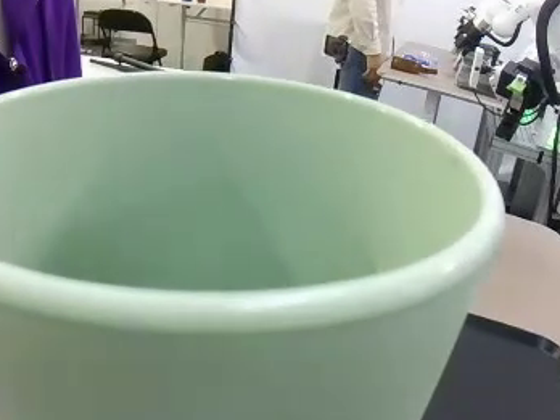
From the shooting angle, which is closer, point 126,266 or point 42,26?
point 126,266

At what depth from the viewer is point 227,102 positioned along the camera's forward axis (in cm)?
11.4

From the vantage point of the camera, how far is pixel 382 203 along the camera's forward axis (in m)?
0.105

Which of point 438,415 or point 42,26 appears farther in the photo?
point 42,26

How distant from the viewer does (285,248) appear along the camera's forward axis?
0.121 metres

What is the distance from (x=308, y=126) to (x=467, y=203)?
4.0cm

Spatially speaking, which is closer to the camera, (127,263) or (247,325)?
(247,325)

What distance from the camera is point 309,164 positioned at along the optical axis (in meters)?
0.114

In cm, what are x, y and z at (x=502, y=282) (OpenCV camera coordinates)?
(35.6, 10.6, 87.9)

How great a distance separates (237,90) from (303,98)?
0.013 m

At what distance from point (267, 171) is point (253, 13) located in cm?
345.5

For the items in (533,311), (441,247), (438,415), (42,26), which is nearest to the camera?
(441,247)

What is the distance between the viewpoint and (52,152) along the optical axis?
10.0 centimetres

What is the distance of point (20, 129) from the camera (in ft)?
0.306

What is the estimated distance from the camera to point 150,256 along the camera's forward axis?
4.76 inches

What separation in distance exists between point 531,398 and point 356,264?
61.2 centimetres

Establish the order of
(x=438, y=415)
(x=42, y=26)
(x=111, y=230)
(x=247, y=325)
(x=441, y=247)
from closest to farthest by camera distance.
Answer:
1. (x=247, y=325)
2. (x=441, y=247)
3. (x=111, y=230)
4. (x=438, y=415)
5. (x=42, y=26)

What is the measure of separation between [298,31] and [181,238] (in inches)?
134.29

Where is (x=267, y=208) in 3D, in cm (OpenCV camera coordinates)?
(-0.2, 0.0, 12.0)

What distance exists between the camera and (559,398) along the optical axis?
61.6 cm

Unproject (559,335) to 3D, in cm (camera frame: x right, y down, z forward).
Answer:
(40.4, 16.6, 75.8)

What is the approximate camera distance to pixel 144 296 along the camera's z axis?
0.050 m
